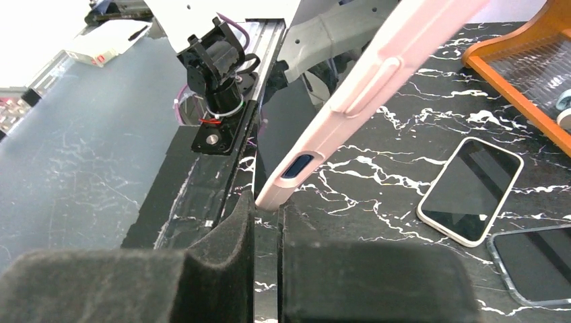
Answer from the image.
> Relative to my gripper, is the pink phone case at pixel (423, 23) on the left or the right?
right
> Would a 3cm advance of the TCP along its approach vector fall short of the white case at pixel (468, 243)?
yes
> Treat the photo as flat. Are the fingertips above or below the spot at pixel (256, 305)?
above
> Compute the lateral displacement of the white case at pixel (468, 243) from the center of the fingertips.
21.3cm right
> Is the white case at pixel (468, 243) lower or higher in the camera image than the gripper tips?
lower
